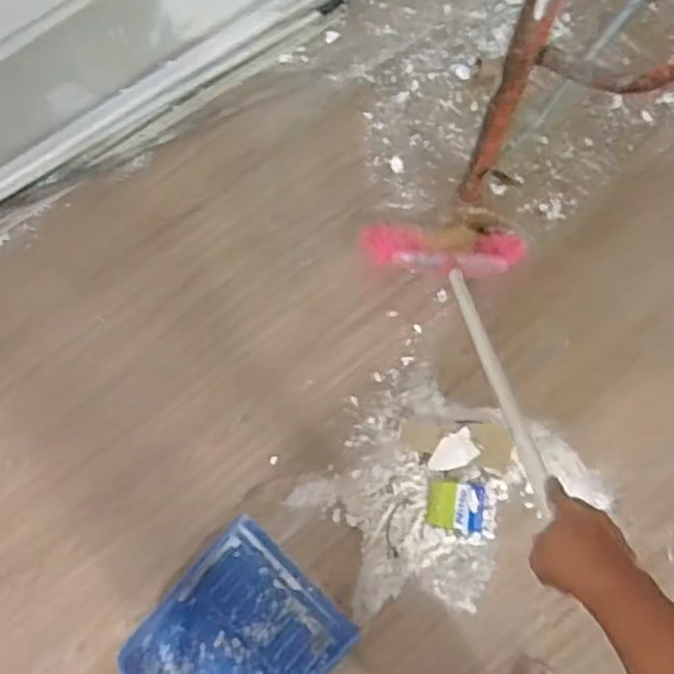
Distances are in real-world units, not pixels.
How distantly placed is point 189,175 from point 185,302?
0.914 feet

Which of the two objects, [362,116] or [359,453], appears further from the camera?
[362,116]

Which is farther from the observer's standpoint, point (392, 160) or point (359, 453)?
point (392, 160)

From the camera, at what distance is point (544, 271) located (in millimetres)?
1341

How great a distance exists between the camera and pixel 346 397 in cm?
136.3

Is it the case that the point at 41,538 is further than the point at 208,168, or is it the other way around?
the point at 208,168

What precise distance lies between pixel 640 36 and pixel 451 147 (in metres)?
0.465

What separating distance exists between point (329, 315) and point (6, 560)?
2.473 feet

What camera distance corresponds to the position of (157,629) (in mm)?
1113

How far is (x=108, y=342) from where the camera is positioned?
138.0 cm

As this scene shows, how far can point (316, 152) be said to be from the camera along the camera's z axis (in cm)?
148.7

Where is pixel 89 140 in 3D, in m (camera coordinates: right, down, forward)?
(-0.511, -0.407, 1.470)

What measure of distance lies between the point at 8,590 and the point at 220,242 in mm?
761

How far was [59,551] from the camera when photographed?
1.294 meters

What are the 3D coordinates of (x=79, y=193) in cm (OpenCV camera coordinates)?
(-52.5, -29.3, 144.9)

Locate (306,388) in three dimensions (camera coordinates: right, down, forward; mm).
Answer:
(-59, 99, 1357)

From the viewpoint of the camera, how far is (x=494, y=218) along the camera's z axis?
139.5 centimetres

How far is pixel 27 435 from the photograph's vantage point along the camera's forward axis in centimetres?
134.4

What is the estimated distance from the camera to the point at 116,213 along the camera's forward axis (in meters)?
1.446

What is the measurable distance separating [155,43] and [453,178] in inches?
26.91

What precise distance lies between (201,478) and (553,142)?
99.0cm
